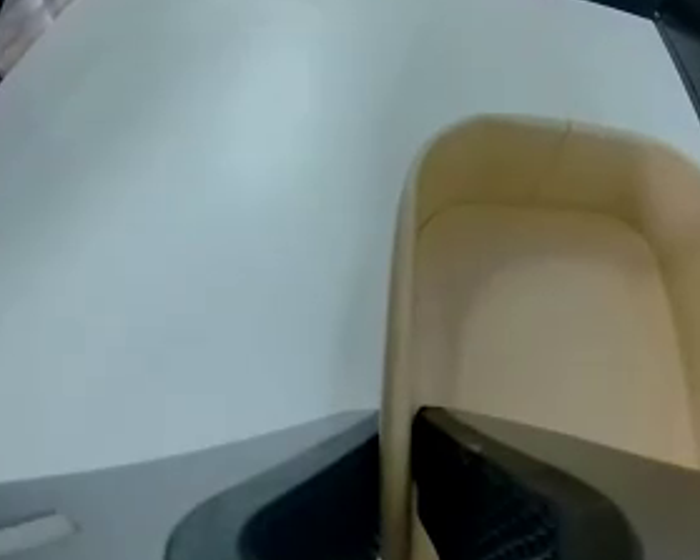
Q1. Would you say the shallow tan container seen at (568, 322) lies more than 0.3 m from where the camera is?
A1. no

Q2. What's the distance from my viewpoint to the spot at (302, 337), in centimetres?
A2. 14.2 cm

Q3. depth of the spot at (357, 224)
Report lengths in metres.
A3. 0.156 m

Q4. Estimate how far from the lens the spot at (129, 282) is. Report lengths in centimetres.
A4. 15.1 cm

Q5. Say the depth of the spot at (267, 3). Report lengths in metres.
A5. 0.209 m

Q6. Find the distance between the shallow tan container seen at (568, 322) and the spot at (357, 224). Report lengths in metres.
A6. 0.097 m

